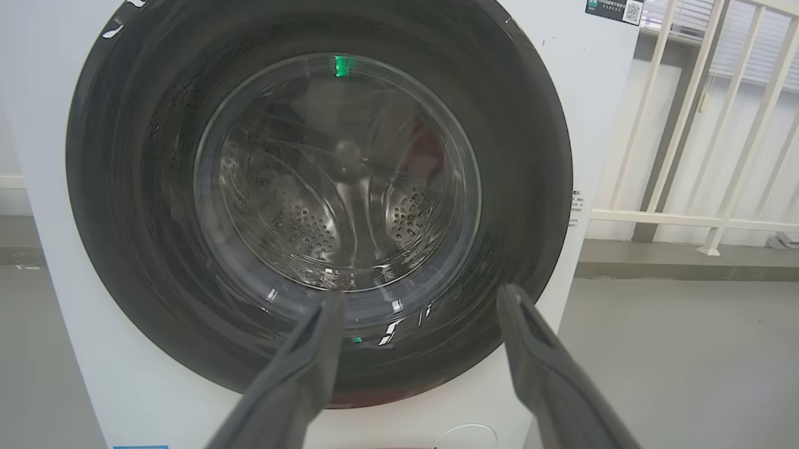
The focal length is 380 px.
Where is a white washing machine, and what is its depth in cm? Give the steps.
Position in the image: (310, 125)
Opposite edges: (38, 229), (585, 229)
Apparent size = 585 - 38 = 547 px
True size ≈ 60.6 cm
Distance = focal length · true size / apparent size = 380 · 60.6 / 547 = 42.1 cm
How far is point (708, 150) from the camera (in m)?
1.650
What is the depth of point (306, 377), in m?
0.080
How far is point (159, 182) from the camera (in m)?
0.362
